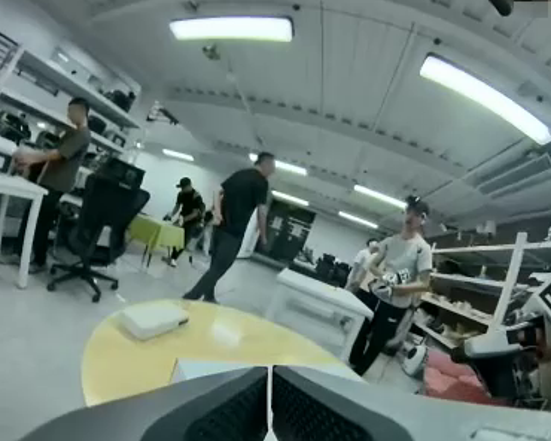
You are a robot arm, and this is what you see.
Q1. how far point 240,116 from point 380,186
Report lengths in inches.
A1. Best guess: 122.7 inches.

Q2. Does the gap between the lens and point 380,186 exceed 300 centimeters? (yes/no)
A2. yes

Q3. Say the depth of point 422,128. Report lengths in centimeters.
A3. It's 246.1 centimeters away.

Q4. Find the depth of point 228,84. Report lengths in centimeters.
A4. 308.0 centimeters, roughly.

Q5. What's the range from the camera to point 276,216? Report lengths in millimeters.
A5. 5406 millimeters, roughly.

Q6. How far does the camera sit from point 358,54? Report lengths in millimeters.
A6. Estimated at 1891 millimeters.

